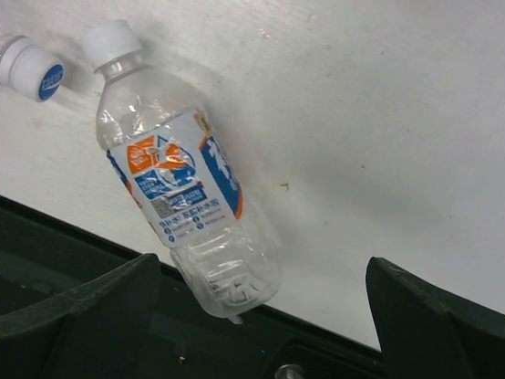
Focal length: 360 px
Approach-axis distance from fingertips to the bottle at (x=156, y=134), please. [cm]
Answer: About 8 cm
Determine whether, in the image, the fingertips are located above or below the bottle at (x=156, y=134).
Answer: Below
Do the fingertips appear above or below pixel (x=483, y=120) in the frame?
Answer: Below
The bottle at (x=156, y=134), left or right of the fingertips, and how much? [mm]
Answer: Left 59 mm
